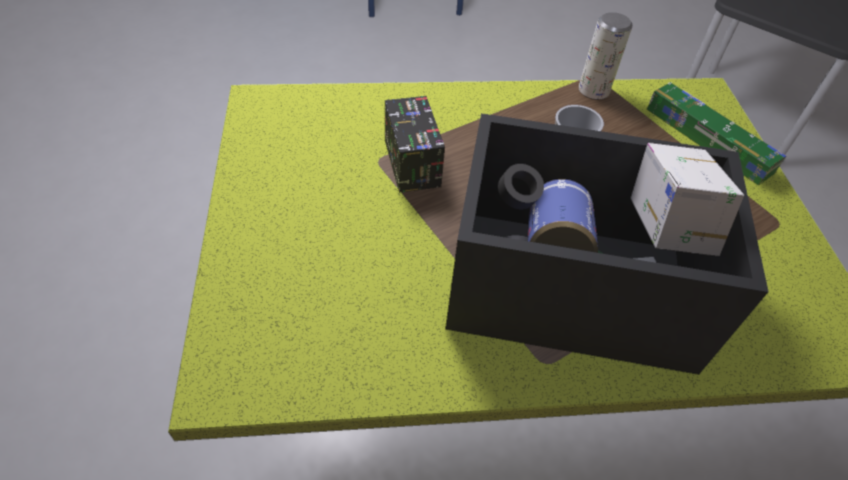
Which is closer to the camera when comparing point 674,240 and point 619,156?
point 674,240

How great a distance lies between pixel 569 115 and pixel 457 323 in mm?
376

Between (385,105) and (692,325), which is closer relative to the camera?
(692,325)

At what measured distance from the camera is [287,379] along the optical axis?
69.1cm

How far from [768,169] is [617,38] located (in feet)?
0.965

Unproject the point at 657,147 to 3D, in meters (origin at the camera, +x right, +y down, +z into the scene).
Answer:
(0.265, -0.105, 0.701)

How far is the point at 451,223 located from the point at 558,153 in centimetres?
18.2

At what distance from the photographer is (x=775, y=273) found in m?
0.819

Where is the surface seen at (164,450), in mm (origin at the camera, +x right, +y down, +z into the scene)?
(-602, 488, 1431)

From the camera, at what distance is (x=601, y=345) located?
0.707 metres

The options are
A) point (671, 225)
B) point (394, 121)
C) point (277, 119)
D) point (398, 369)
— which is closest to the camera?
point (671, 225)

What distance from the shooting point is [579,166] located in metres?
0.754

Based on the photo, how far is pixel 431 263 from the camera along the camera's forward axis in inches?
31.63

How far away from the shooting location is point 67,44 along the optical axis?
7.911 feet

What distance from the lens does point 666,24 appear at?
2.705 metres

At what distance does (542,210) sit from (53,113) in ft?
6.846

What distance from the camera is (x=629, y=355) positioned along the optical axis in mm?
712

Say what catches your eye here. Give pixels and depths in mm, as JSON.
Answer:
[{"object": "can", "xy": [564, 217], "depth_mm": 651}]
